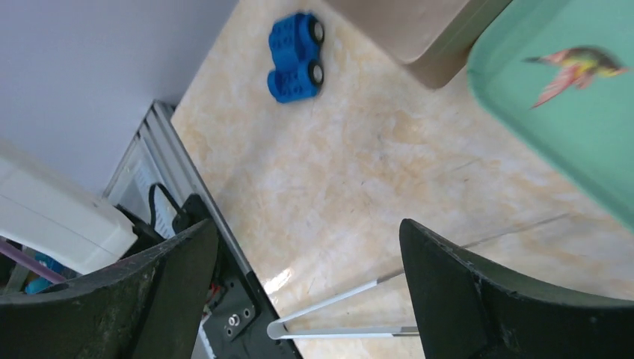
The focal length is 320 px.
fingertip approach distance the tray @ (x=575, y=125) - 0.09 meters.
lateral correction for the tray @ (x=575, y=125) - 0.18 meters right.
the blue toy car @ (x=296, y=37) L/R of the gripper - Left.
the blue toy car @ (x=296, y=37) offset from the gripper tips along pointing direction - 0.25 meters.
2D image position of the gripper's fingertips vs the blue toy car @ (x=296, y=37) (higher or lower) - Lower.
